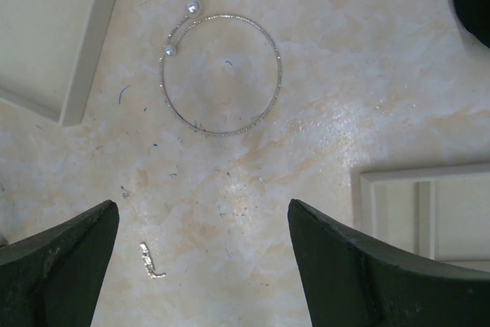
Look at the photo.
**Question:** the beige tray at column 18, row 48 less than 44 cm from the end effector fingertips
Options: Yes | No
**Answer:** Yes

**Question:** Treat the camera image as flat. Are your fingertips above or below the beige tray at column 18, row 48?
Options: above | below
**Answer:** below

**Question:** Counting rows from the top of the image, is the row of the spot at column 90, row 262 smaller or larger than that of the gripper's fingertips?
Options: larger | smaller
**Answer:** larger

